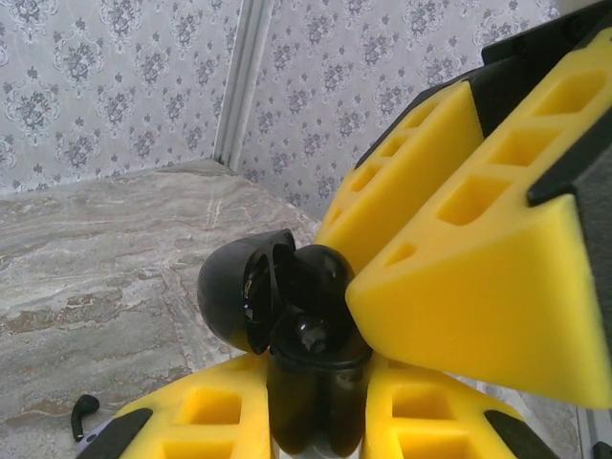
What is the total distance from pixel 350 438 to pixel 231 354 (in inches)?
12.61

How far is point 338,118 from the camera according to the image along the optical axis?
69.1 centimetres

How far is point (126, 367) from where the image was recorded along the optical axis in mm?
324

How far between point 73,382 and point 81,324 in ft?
0.207

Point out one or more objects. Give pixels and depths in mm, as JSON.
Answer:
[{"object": "black round charging case", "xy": [315, 402], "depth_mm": 68}]

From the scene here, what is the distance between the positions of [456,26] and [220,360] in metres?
0.561

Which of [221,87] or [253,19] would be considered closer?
[253,19]

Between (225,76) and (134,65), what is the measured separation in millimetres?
207

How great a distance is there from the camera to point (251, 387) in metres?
0.068

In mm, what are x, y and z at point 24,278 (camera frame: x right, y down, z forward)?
(-280, 49, 371)

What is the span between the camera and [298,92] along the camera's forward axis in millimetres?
718

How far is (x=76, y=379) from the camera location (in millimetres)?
303

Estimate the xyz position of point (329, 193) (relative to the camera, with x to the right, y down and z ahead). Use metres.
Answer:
(0.050, -0.072, 0.747)

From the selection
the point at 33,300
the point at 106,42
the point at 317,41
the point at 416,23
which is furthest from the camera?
the point at 317,41

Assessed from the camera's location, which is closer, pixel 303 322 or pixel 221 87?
pixel 303 322

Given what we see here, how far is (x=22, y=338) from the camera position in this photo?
318 millimetres

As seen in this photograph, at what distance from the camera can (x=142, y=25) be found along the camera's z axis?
55.4 centimetres

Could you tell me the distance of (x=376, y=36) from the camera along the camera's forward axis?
0.617 m
